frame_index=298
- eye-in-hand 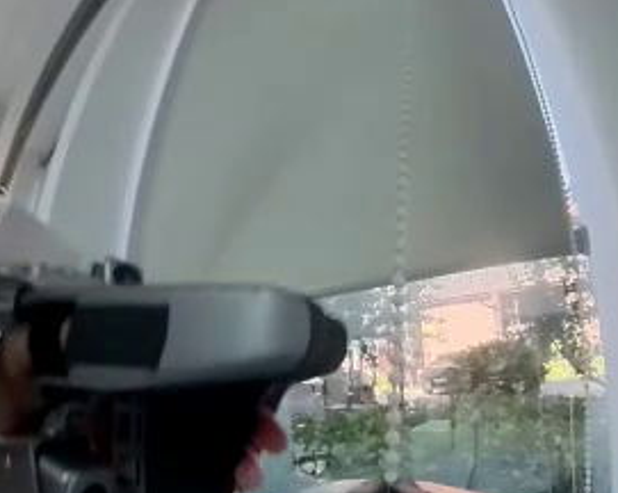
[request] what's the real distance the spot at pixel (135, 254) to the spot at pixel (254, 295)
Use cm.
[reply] 65.1 cm
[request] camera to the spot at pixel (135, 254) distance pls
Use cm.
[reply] 66.5 cm
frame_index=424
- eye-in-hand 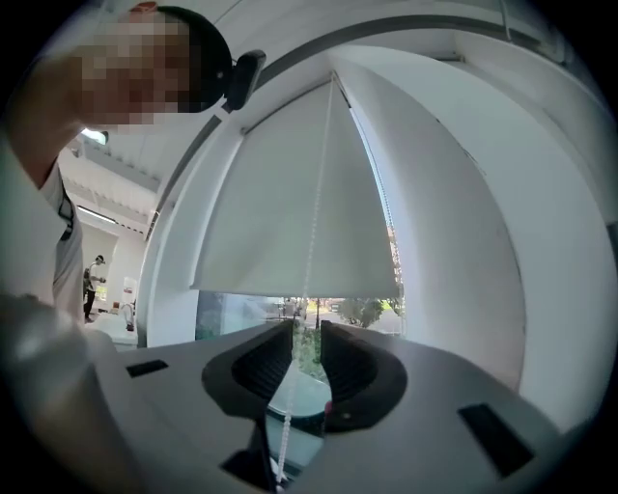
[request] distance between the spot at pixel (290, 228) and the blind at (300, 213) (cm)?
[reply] 4.3 cm
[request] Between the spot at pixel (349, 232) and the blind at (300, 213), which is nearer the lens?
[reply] the spot at pixel (349, 232)
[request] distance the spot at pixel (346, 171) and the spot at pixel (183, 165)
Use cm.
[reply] 199.2 cm
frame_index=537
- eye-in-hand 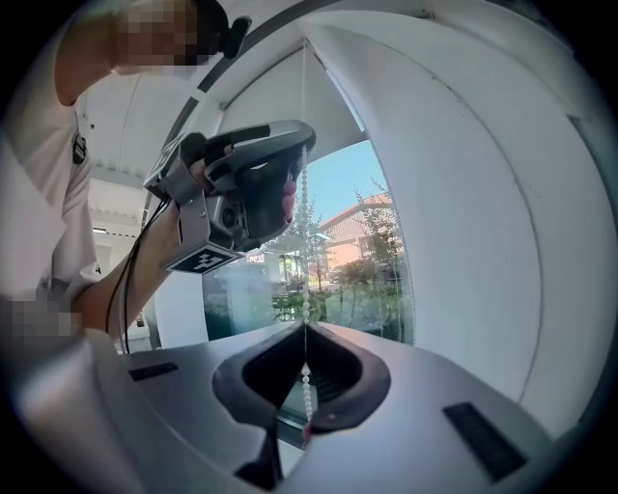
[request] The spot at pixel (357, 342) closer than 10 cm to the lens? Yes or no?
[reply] yes
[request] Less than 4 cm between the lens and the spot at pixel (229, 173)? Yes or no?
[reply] no
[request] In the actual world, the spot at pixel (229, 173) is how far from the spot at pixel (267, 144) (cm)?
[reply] 3.9 cm
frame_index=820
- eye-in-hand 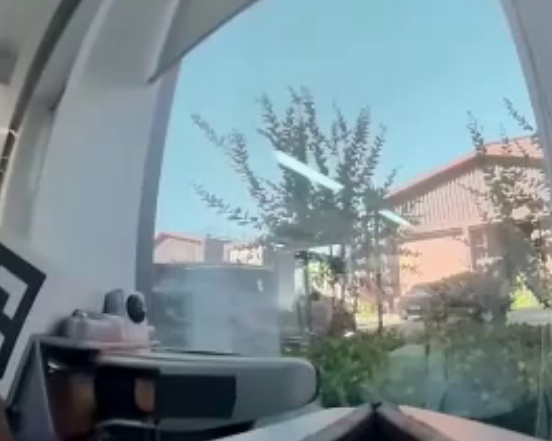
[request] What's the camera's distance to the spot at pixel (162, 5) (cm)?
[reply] 84.7 cm
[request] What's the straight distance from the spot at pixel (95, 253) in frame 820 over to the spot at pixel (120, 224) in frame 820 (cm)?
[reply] 8.2 cm
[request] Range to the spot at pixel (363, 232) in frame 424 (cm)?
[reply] 26.4 cm
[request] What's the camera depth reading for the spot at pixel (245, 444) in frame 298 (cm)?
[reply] 12.5 cm
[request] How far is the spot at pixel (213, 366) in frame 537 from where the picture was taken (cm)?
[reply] 4.5 cm
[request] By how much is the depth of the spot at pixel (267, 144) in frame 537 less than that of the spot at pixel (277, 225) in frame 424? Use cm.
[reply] 28.2 cm
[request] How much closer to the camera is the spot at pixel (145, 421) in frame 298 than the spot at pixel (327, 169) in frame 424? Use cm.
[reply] 24.0 cm
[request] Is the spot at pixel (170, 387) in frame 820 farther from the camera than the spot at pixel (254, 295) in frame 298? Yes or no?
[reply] yes
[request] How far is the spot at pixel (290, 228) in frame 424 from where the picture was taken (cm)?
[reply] 35.6 cm
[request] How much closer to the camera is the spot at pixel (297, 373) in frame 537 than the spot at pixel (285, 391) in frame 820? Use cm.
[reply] 5.8 cm
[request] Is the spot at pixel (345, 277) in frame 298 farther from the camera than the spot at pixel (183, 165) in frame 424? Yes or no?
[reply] no
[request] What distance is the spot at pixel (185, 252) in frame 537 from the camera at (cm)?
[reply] 9.0 cm
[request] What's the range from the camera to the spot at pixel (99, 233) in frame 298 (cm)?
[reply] 67.5 cm
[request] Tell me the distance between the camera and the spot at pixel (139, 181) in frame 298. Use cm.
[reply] 74.9 cm
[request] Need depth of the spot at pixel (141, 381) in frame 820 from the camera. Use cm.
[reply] 13.2 cm
